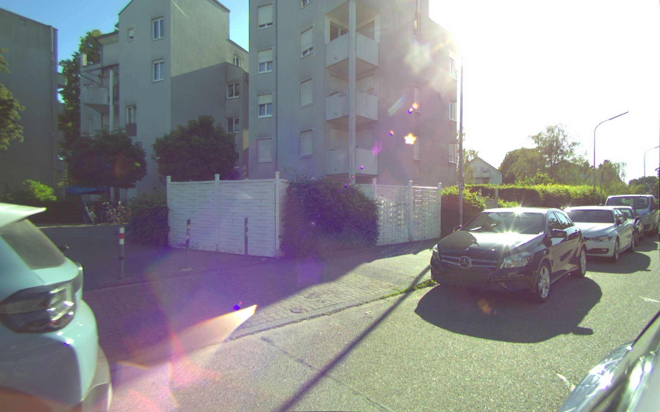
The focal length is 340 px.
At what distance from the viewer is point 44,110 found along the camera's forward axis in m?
32.2

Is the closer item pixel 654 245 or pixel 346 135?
pixel 654 245

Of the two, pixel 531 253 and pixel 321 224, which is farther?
pixel 321 224

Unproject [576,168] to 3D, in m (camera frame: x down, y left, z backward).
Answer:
(-5.09, -39.94, -54.32)

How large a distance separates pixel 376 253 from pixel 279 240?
102 inches

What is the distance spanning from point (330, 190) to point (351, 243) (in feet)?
5.14

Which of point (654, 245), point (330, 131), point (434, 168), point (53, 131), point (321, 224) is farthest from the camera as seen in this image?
point (53, 131)

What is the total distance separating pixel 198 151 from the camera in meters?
15.1

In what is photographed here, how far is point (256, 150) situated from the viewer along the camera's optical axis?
21641mm

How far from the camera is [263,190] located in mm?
8346

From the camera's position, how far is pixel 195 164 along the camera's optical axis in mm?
15547

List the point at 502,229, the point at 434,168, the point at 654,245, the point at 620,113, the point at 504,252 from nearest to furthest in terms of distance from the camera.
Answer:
the point at 504,252 → the point at 502,229 → the point at 654,245 → the point at 434,168 → the point at 620,113

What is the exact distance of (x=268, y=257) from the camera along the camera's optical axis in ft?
27.0

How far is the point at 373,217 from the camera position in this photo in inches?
386

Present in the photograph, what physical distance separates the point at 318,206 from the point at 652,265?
25.8ft

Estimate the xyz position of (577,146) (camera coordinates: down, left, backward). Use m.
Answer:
(-7.96, -37.42, -50.74)

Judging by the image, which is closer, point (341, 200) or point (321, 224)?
point (321, 224)

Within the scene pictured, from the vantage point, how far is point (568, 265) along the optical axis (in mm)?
7567

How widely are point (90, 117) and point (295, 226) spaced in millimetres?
28366

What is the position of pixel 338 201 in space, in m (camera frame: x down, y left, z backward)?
(-0.03, -0.32, -8.78)

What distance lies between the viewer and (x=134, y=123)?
2382 cm

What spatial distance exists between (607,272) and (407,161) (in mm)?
12527

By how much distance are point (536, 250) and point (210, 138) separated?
1368cm
